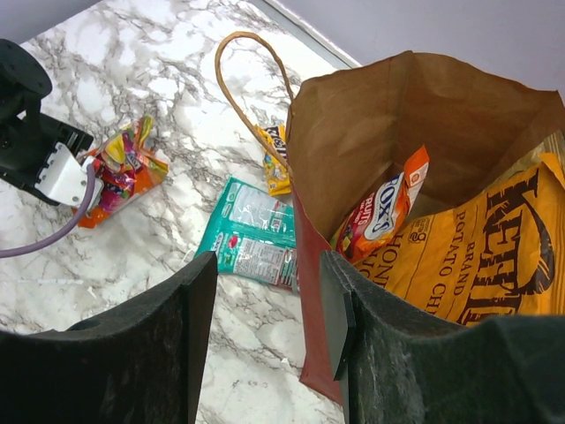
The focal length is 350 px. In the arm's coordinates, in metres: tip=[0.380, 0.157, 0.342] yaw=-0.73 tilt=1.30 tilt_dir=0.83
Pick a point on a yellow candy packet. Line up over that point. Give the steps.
Yellow candy packet: at (277, 177)
Going straight down, the gripper lands at: (273, 332)
Error right in the picture ≈ 0.007 m
Error up in the picture ≈ 0.208 m
Picture right, in the arm's axes = (cos(yaw), sin(yaw)) = (cos(-0.73), sin(-0.73)) = (0.745, -0.667)
Picture up, in the arm's axes = (-sin(yaw), cos(yaw)) = (0.667, 0.745)
Move = error right × picture right + error up × picture up = 0.007 × (0.745, -0.667) + 0.208 × (0.667, 0.745) = (0.144, 0.150) m
New position = tip + move = (0.380, 0.157) + (0.144, 0.150) = (0.524, 0.307) m
Length of the move = √(0.144² + 0.150²) = 0.208 m
Lined up already (within 0.02 m)? 0.208 ≥ 0.02, so no
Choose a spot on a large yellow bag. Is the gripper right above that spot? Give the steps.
Large yellow bag: at (473, 261)
Going straight down, the gripper lands at: (273, 332)
Error right in the picture ≈ 0.171 m
Error up in the picture ≈ 0.037 m
Picture right, in the arm's axes = (cos(yaw), sin(yaw)) = (cos(-0.73), sin(-0.73)) = (0.745, -0.667)
Picture up, in the arm's axes = (-sin(yaw), cos(yaw)) = (0.667, 0.745)
Move = error right × picture right + error up × picture up = 0.171 × (0.745, -0.667) + 0.037 × (0.667, 0.745) = (0.152, -0.086) m
New position = tip + move = (0.380, 0.157) + (0.152, -0.086) = (0.532, 0.071) m
Length of the move = √(0.152² + (-0.086)²) = 0.175 m
Lined up (within 0.02 m)? 0.175 ≥ 0.02, so no
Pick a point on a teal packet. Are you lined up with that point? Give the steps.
Teal packet: at (250, 229)
Going straight down, the gripper lands at: (273, 332)
Error right in the picture ≈ -0.030 m
Error up in the picture ≈ 0.128 m
Picture right, in the arm's axes = (cos(yaw), sin(yaw)) = (cos(-0.73), sin(-0.73)) = (0.745, -0.667)
Picture up, in the arm's axes = (-sin(yaw), cos(yaw)) = (0.667, 0.745)
Move = error right × picture right + error up × picture up = -0.030 × (0.745, -0.667) + 0.128 × (0.667, 0.745) = (0.063, 0.115) m
New position = tip + move = (0.380, 0.157) + (0.063, 0.115) = (0.443, 0.272) m
Length of the move = √(0.063² + 0.115²) = 0.131 m
Lined up (within 0.02 m)? 0.131 ≥ 0.02, so no
